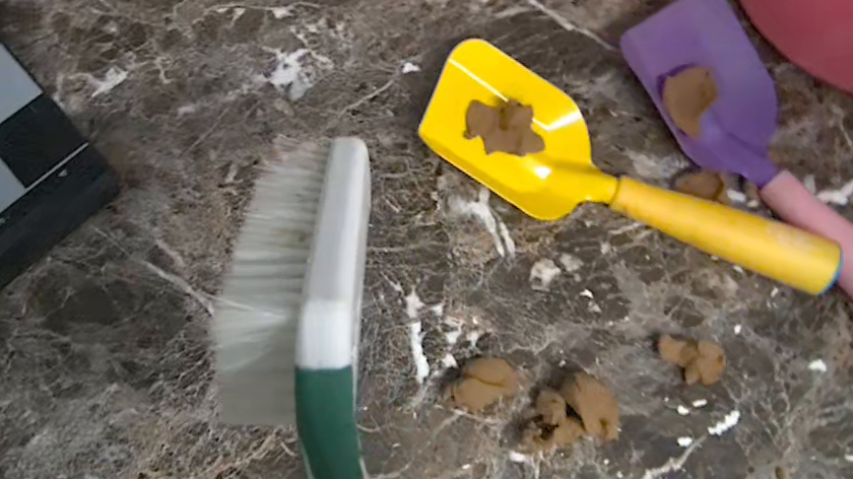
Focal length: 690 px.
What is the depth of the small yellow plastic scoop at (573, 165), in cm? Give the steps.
Physical size ≈ 17.3 cm
Edge pixels: (436, 87), (757, 272)
Size in pixels = √((757 - 436)² + (272 - 87)²) = 370 px
Depth = focal length × physical size / size in pixels = 690 × 17.3 / 370 = 32.3 cm
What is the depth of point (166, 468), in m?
0.287
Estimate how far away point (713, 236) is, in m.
0.322
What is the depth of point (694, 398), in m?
0.317
